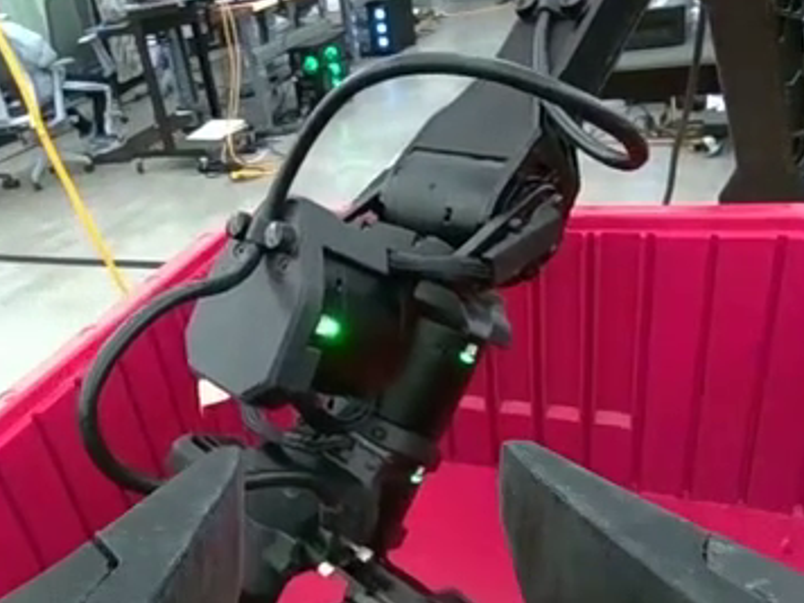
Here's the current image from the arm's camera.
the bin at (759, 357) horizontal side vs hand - Right
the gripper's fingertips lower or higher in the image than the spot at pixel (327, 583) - Higher
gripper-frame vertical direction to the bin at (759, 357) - Down
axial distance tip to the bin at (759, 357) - 11.8in
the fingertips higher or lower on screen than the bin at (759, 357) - Lower
